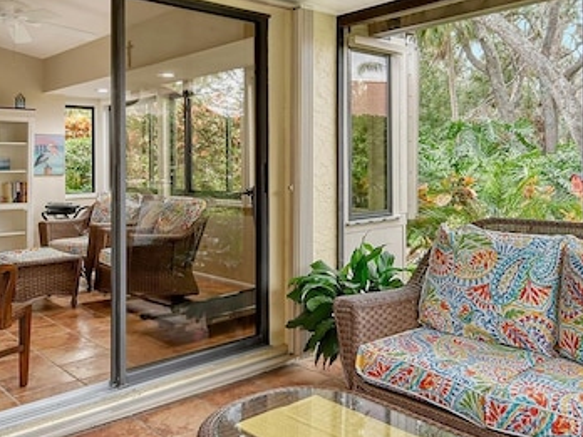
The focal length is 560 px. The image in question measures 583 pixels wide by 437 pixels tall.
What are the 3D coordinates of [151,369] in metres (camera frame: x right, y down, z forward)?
(-0.79, 0.85, 3.31)

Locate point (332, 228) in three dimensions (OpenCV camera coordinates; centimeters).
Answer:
(30, 7, 399)

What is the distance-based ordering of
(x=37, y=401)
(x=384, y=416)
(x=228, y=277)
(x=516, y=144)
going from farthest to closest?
(x=516, y=144) > (x=228, y=277) > (x=37, y=401) > (x=384, y=416)

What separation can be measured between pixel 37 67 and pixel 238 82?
4662 mm

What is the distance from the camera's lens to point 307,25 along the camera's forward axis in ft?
11.9

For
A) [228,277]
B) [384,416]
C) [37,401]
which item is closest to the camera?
[384,416]

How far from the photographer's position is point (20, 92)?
23.2ft

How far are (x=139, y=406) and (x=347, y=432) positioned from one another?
5.39 feet

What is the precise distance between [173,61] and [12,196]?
182 inches

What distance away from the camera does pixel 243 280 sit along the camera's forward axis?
381cm

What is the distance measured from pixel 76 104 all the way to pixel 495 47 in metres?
5.44

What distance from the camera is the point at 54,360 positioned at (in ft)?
12.5

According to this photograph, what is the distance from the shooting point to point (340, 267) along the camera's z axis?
13.3ft

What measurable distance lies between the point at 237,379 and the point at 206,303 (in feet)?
1.67

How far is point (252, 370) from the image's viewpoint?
3.60 metres

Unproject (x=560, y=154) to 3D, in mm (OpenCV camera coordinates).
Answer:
(2005, -476, 4075)

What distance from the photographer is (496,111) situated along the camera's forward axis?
5858mm

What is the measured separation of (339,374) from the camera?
3.58 meters

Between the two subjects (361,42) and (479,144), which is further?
(479,144)

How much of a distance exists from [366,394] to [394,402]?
0.16 m

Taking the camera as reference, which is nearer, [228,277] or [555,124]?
[228,277]

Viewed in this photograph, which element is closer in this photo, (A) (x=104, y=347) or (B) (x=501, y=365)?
(B) (x=501, y=365)

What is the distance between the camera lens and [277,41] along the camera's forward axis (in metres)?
3.70
